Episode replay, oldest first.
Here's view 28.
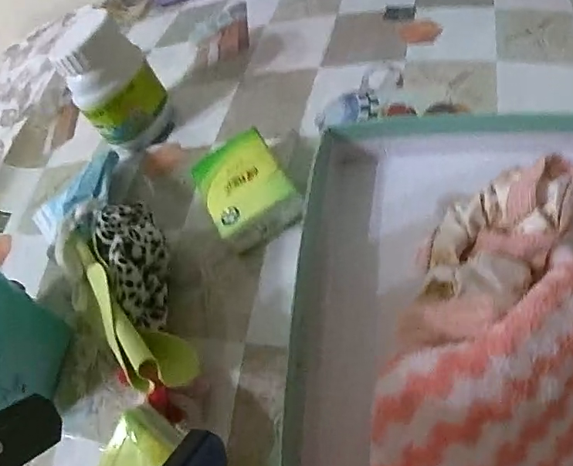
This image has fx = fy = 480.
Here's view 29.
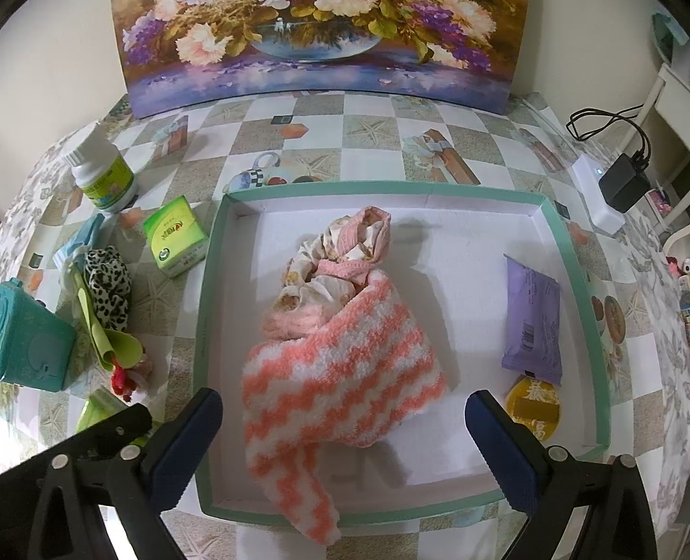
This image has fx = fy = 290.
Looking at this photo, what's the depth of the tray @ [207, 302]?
approximately 18.3 centimeters
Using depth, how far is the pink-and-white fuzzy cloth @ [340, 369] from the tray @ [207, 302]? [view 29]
approximately 11.1 centimeters
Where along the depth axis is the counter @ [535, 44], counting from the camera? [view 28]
approximately 28.1 centimeters
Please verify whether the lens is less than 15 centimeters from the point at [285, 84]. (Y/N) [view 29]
N
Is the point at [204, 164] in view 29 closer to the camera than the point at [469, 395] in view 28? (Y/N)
N
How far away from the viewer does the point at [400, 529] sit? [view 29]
approximately 13.7 centimeters
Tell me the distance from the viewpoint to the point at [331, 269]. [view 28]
approximately 24.0 centimeters
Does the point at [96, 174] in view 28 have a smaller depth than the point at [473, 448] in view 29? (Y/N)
N
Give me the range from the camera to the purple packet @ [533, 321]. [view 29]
approximately 17.7 centimeters
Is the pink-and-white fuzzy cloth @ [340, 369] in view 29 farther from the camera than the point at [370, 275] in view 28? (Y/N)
N
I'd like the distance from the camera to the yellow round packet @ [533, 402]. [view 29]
approximately 15.8 centimeters
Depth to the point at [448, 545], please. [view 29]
approximately 12.8 centimeters
